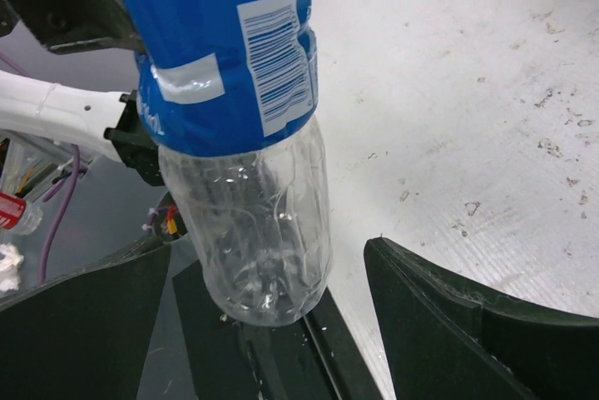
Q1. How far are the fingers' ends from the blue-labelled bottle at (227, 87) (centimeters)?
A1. 7.6

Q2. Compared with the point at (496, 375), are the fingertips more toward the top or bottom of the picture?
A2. top

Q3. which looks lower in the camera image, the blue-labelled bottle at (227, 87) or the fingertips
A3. the fingertips

